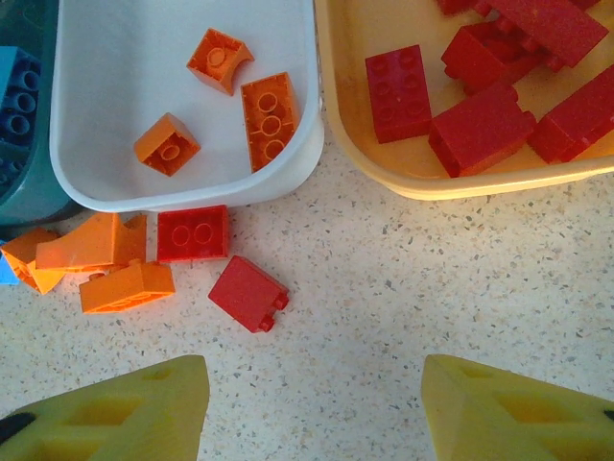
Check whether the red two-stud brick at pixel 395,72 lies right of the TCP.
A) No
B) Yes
B)
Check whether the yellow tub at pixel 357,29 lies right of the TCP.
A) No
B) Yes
B)
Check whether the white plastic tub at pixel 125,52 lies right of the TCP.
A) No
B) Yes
A)
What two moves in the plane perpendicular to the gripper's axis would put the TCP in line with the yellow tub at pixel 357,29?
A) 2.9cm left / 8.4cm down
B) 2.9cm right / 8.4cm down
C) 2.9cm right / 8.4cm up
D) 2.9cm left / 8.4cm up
C)
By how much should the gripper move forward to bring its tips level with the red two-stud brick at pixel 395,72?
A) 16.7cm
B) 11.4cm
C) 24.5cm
A)
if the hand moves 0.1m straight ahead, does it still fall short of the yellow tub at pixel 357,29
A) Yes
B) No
A)
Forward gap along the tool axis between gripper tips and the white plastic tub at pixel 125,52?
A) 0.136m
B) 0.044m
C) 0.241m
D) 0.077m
C)
